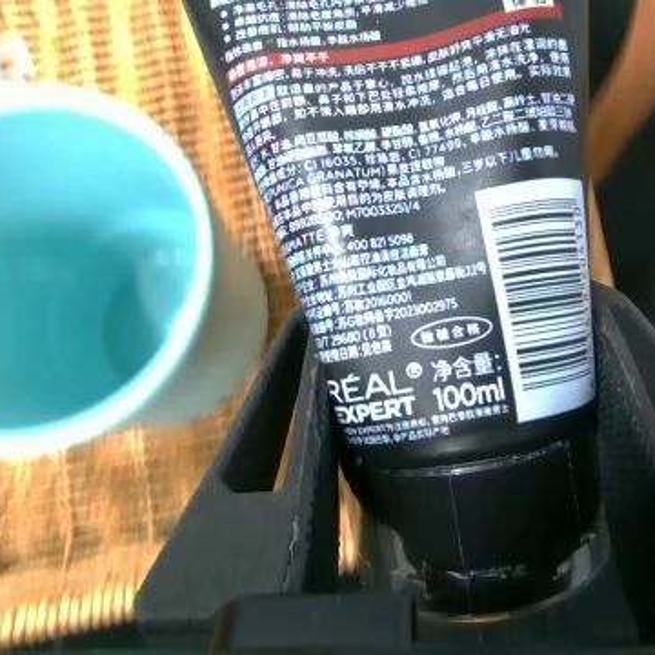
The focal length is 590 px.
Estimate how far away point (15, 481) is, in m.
0.213
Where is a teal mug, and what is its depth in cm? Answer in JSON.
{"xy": [10, 273], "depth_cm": 16.9}
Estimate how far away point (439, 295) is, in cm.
9.0
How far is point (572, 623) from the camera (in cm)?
21.8
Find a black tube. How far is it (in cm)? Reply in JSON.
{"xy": [437, 237], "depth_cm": 9.0}
